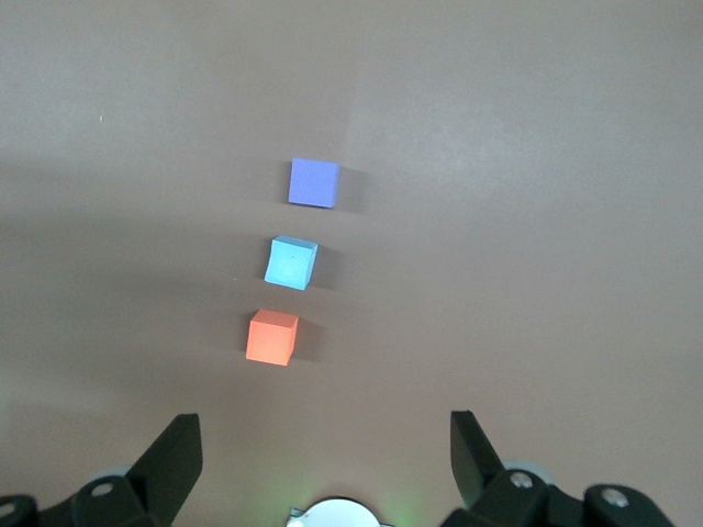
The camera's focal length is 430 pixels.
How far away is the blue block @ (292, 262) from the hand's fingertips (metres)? 0.447 m
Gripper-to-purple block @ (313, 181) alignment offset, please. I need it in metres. left by 0.040 m, then up by 0.124 m
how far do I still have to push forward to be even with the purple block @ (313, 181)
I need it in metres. 0.428 m
